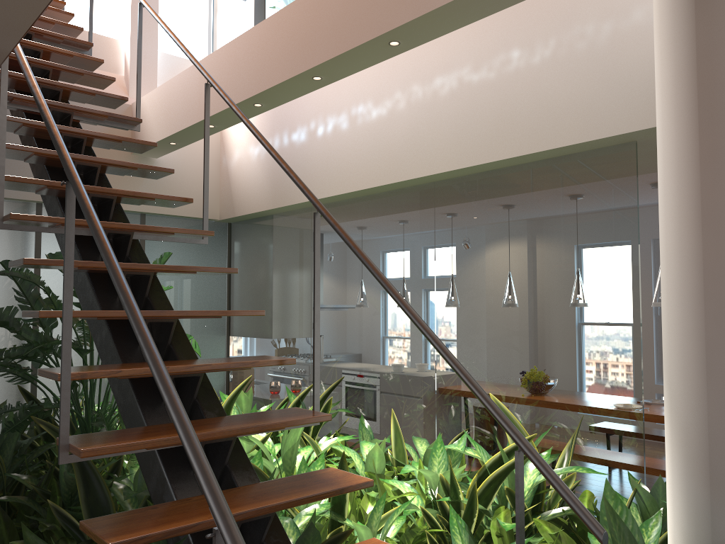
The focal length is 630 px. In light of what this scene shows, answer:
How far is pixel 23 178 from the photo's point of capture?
2349 mm

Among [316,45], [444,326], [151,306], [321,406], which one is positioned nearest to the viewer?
[151,306]

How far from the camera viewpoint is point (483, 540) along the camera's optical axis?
96.0 inches

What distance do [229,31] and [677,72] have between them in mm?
6078

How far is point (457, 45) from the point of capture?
11.1 feet

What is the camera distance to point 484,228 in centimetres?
340

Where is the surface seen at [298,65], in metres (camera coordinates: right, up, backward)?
(-0.32, 1.05, -3.18)

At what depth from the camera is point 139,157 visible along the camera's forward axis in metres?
4.87

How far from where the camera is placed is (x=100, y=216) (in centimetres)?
271

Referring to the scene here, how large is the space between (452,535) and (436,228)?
1.95 metres

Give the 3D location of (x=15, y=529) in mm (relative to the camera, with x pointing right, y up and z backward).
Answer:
(-1306, -970, -2366)

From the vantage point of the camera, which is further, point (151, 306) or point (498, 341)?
point (498, 341)

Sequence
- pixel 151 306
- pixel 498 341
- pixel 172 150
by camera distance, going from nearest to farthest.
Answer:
pixel 151 306 < pixel 498 341 < pixel 172 150

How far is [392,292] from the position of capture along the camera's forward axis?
182 cm

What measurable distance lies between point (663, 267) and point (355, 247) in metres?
0.90

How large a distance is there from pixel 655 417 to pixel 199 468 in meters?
4.67

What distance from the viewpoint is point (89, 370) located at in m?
1.74

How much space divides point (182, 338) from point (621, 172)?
2025 mm

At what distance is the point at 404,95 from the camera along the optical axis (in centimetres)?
369

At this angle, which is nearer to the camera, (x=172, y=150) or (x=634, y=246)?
(x=634, y=246)

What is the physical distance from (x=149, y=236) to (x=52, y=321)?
4.69ft

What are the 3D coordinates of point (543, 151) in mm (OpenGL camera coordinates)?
(857, 572, -2975)
